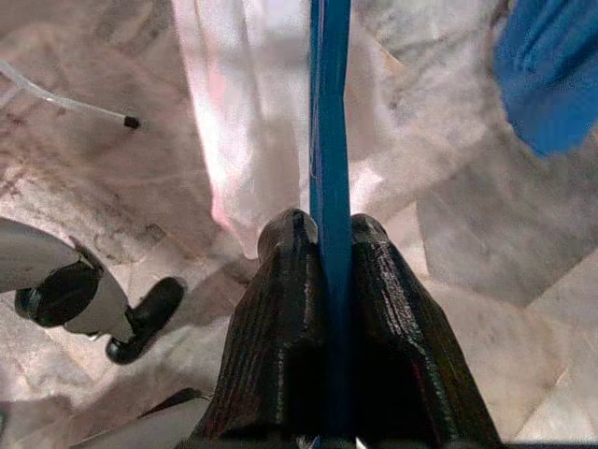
viewer distance to the point at column 425, row 228 (centimeters):
81.1
the point at column 469, row 103 compared to the point at column 382, row 309, nearer:
point at column 382, row 309
lens-to-point at column 113, row 181 distance (centimeters):
89.2
3D dist the point at column 469, row 103 to the point at column 192, row 308 (centimeters):
79.8
Euclidean the point at column 113, row 181–the point at column 382, row 309 (centimeters):
95.1
viewer distance to the point at column 546, row 427 (centimeters):
68.7
